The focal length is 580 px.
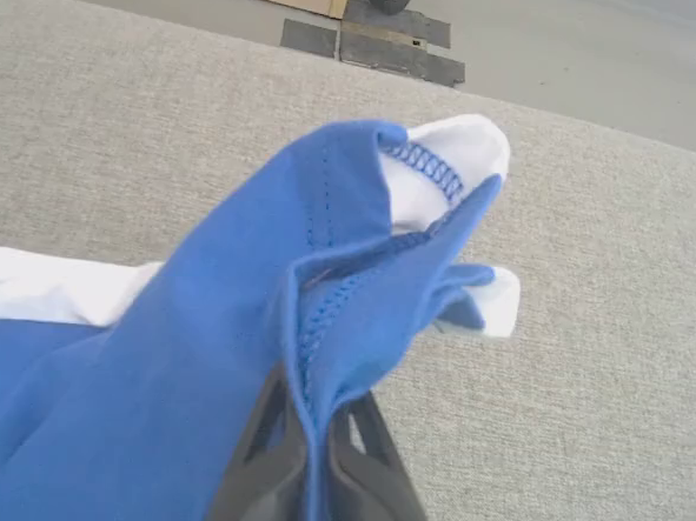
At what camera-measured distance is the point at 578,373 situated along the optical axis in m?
0.233

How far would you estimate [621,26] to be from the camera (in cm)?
96.8

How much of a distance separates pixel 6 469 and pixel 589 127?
30.0cm

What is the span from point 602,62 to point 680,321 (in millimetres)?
769

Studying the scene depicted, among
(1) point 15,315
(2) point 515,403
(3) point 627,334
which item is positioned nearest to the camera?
(1) point 15,315

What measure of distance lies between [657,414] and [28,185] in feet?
0.846

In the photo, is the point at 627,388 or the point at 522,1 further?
the point at 522,1

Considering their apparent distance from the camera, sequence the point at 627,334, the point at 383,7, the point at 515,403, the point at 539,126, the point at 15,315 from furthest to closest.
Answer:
the point at 383,7 > the point at 539,126 > the point at 627,334 > the point at 515,403 > the point at 15,315

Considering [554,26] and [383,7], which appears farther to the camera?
[554,26]

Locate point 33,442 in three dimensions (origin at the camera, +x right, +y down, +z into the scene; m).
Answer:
(-0.079, 0.046, 0.136)

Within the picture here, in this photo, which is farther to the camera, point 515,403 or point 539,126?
point 539,126

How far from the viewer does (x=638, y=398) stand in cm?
23.6

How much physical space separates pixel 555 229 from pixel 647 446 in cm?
9.7

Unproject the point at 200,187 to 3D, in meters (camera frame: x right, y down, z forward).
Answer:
(-0.058, -0.028, 0.228)

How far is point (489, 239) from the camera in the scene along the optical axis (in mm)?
254

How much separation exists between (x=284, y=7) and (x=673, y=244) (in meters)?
0.655

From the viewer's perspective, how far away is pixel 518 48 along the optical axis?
0.893 m

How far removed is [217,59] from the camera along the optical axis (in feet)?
0.885

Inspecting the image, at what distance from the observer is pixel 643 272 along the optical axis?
270 millimetres

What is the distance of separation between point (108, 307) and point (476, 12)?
86.1cm

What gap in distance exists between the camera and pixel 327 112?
0.267m

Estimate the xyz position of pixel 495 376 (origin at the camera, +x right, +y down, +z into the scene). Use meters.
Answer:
(0.055, 0.044, 0.221)

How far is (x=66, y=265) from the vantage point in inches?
6.71
